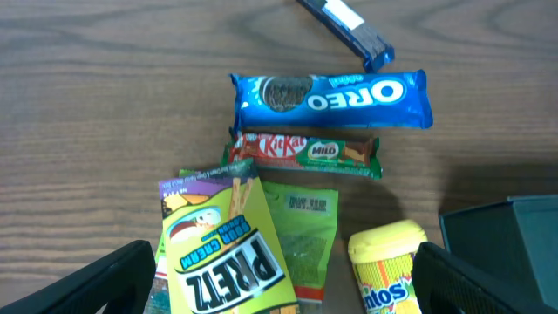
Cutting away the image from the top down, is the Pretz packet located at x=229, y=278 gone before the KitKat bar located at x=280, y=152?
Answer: no
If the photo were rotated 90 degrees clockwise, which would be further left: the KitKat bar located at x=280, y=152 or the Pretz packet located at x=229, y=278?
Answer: the Pretz packet
